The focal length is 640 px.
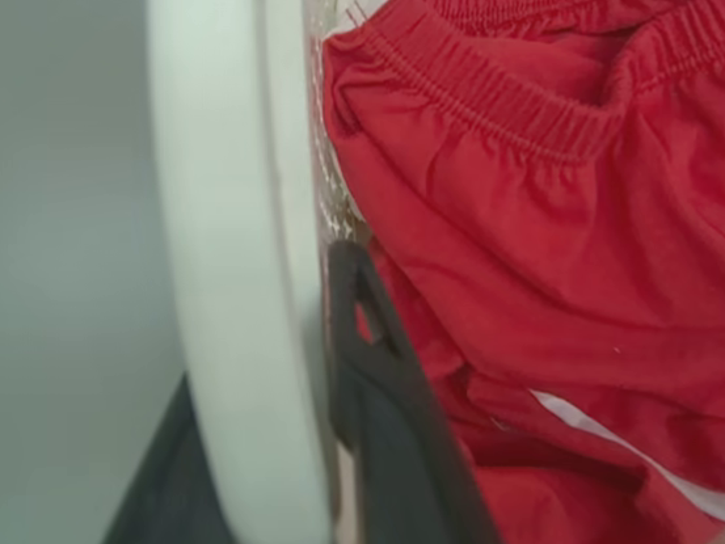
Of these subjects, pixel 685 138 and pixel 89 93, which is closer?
pixel 685 138

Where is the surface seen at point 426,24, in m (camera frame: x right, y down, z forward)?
(0.015, -0.058, 0.149)

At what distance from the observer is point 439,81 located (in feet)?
0.497

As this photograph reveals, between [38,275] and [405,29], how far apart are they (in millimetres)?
144

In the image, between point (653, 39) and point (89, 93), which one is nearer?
point (653, 39)

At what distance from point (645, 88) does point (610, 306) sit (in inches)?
2.07

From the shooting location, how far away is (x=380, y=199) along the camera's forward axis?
15.8cm

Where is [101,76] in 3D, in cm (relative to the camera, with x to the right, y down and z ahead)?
(-8.8, -6.6, 20.6)

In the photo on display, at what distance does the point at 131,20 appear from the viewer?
207 mm

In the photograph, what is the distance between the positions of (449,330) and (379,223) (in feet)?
0.103

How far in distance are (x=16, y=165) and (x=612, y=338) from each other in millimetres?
188

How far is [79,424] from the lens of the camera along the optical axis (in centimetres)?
21.2

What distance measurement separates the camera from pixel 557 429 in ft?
0.550

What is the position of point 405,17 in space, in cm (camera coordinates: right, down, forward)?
(1.0, -6.0, 15.0)

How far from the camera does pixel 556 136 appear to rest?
152 mm

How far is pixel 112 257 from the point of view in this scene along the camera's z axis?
21.1 centimetres

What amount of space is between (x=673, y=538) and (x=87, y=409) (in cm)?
17.7

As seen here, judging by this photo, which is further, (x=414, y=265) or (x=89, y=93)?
(x=89, y=93)

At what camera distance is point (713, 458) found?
175 millimetres

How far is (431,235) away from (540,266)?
0.086ft

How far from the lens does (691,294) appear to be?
159 millimetres
